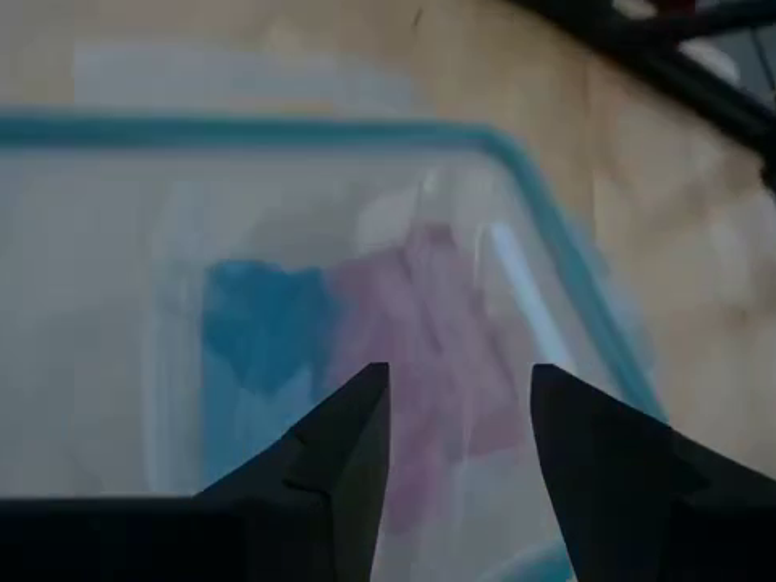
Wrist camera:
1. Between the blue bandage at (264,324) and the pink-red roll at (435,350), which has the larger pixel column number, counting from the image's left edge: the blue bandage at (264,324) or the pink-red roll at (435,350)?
The pink-red roll.
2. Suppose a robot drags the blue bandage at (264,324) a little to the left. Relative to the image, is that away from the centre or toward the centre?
Away from the centre.
